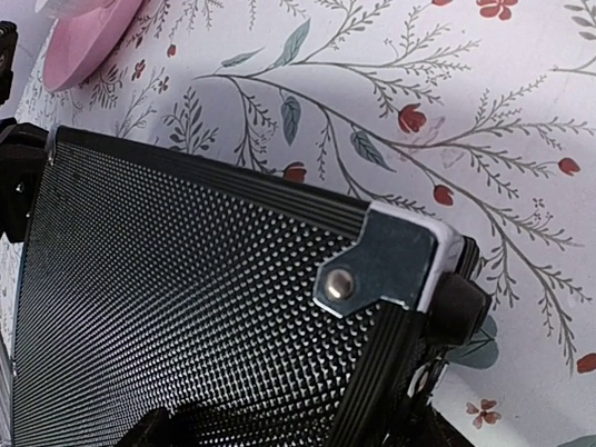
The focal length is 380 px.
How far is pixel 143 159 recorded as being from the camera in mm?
110

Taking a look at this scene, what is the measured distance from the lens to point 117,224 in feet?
0.373

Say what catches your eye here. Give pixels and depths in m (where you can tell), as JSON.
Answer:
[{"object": "dimpled lid", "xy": [185, 304], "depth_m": 0.090}, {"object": "pink saucer", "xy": [96, 26]}]

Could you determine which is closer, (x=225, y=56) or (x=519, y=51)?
(x=519, y=51)

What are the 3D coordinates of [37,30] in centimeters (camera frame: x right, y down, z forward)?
(-44.1, -33.5, 48.3)

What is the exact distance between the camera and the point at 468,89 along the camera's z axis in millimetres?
120

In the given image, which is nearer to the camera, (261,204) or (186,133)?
(261,204)

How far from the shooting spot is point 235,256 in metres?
0.084

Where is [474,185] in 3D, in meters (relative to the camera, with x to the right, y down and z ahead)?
(0.058, -0.013, 0.116)

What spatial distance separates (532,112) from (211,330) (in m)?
0.119

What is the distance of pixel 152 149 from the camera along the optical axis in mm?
109

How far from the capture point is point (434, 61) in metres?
0.129

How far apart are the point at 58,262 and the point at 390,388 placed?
0.142 m

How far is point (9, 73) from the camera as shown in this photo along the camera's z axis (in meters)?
0.174

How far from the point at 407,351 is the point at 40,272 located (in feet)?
0.547

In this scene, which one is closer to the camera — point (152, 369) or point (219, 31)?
point (152, 369)

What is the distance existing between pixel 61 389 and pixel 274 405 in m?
0.114

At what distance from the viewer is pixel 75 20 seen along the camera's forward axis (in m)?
0.339
